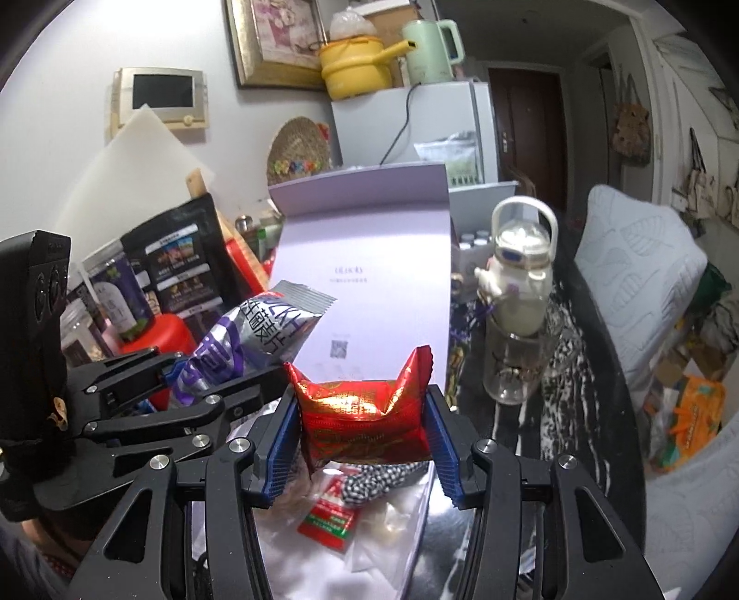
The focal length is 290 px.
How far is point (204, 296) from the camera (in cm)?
33.5
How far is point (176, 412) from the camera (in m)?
0.09
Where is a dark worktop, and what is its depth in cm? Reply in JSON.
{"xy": [590, 369], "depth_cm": 29.9}
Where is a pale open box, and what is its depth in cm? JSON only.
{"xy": [369, 259], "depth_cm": 31.3}
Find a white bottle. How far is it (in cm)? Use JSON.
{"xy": [519, 272], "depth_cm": 31.9}
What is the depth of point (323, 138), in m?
0.61
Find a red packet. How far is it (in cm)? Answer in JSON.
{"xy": [365, 415], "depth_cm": 9.1}
